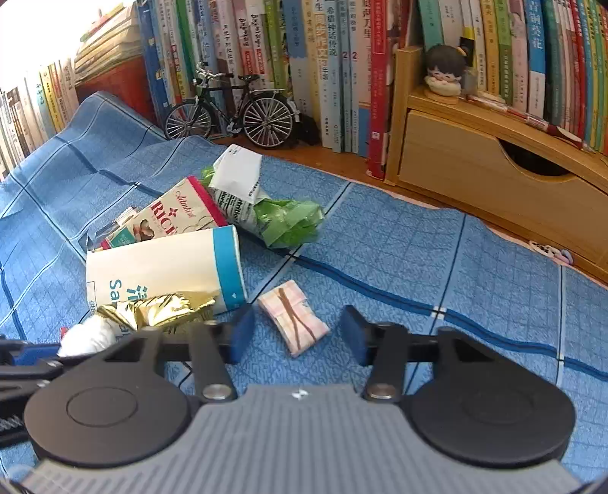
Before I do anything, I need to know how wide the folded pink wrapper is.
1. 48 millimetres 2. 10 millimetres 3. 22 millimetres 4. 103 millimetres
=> 3
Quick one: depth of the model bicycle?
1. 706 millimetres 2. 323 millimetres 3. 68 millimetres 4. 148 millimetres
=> 2
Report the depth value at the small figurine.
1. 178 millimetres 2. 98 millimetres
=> 1
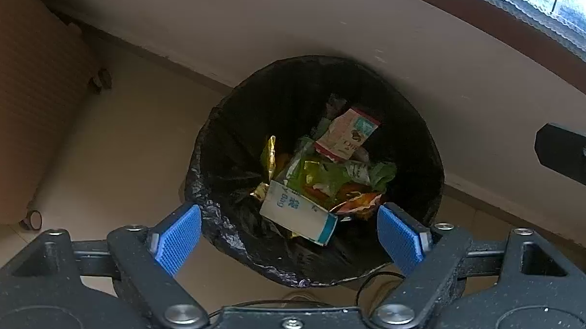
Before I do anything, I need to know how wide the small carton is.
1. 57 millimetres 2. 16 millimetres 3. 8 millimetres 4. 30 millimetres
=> 1
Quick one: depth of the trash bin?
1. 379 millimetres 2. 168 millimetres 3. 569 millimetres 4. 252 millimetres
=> 3
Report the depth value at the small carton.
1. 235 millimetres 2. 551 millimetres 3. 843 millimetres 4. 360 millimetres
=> 2
